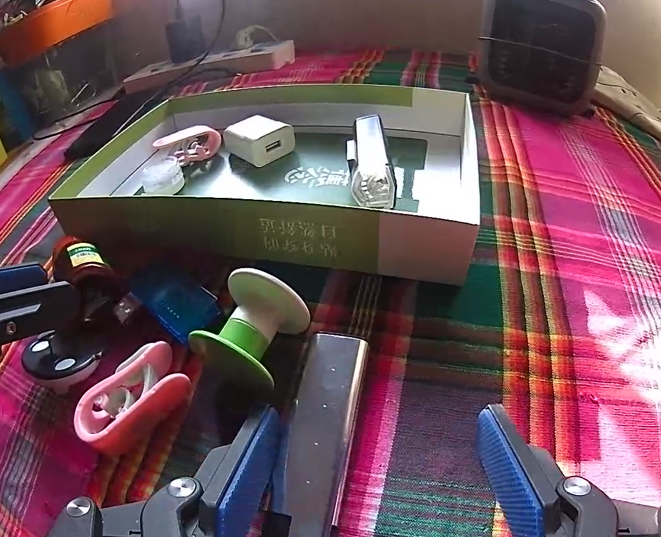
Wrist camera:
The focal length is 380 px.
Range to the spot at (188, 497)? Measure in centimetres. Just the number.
6.8
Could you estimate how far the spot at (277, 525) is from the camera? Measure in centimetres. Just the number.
8.8
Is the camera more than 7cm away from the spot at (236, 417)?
yes
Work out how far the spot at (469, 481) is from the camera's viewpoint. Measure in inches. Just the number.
3.9
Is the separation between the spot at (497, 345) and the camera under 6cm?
no
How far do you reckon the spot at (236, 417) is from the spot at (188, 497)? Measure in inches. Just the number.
2.2
